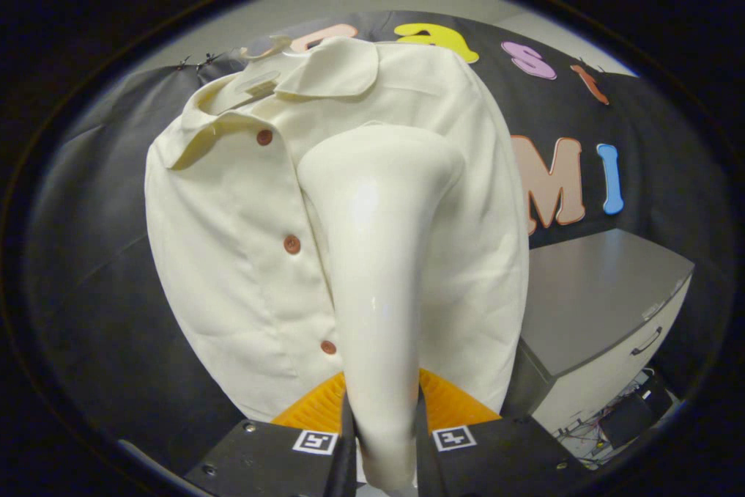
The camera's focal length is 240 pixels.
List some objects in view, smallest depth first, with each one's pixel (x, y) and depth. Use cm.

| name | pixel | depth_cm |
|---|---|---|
| cream button shirt | [242, 257] | 16.7 |
| brown letter M | [555, 193] | 49.7 |

